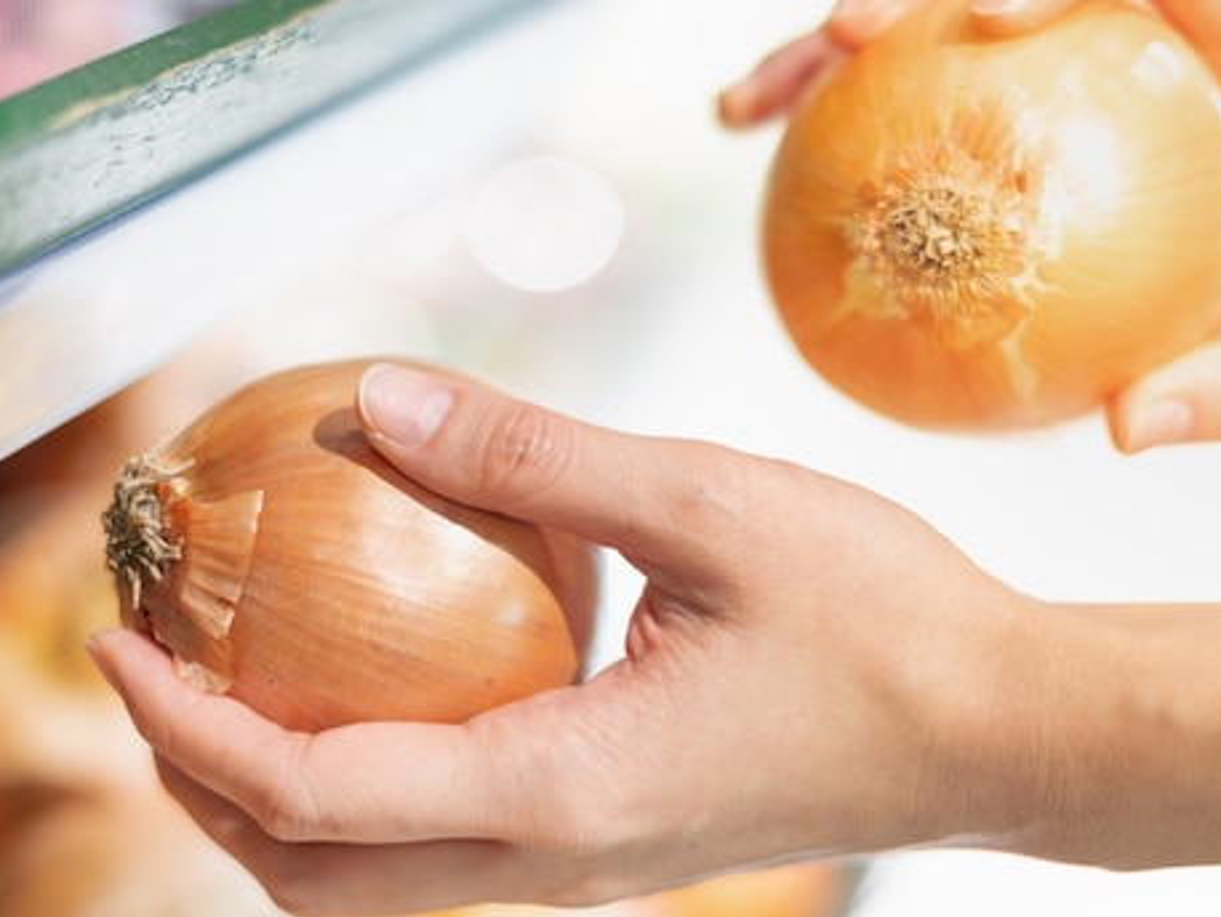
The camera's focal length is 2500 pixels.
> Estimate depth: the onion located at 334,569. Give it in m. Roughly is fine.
Its depth is about 0.43m.
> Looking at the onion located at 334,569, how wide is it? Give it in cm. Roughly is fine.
Probably around 6cm.
